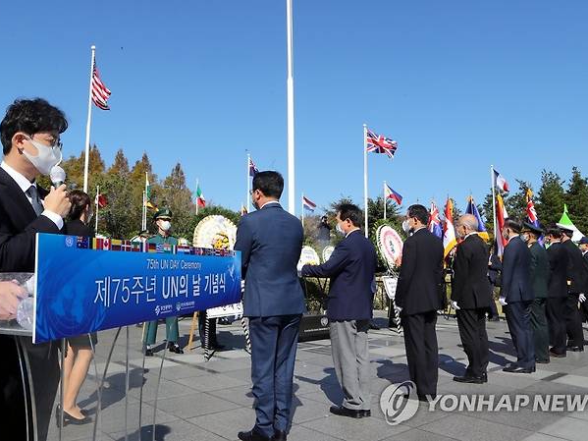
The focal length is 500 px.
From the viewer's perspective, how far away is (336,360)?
5029mm

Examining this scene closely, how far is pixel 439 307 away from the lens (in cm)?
575

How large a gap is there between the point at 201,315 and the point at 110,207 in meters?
38.1

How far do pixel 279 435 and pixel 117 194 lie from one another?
142 ft

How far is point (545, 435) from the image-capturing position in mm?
4374

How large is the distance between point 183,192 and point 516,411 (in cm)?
5903

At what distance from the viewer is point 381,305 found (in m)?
16.5

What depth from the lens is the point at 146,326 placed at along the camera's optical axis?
2913 mm

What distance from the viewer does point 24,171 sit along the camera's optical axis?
2.18 m

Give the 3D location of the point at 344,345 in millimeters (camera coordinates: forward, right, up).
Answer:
(4943, 496, -1235)

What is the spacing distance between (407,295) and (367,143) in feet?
53.1

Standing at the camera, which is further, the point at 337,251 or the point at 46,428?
the point at 337,251

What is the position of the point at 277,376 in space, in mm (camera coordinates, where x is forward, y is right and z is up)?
(4156, -139, -1301)

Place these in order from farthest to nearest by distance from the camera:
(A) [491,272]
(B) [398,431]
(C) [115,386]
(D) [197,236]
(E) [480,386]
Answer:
(A) [491,272]
(D) [197,236]
(E) [480,386]
(B) [398,431]
(C) [115,386]

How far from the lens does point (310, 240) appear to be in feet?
61.4

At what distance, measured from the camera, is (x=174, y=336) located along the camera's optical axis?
7764 millimetres

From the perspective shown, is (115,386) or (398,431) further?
(398,431)

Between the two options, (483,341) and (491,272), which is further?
(491,272)

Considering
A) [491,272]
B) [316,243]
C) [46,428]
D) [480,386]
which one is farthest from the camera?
[316,243]

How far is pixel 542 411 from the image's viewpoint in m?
5.14

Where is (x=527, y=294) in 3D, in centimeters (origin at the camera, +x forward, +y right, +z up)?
(742, 347, -109)

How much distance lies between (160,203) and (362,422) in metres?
44.9

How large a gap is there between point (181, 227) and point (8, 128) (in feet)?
130
